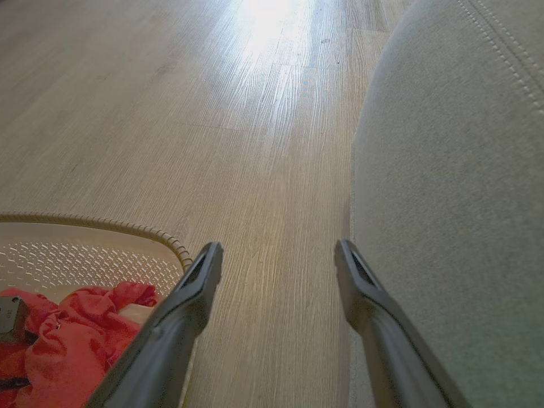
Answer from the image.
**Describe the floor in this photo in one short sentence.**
The floor is light brown with a wood-grain look.

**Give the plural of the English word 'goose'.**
The plural of 'goose' is 'geese'.

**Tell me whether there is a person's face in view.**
No, there isn't one.

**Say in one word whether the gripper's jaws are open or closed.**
Open

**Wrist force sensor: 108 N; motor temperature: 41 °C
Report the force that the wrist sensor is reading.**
The wrist sensor reads a force of 108 N.

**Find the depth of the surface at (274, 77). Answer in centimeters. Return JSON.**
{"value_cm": 71.4}

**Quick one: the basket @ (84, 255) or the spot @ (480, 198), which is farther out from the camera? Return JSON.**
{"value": "basket"}

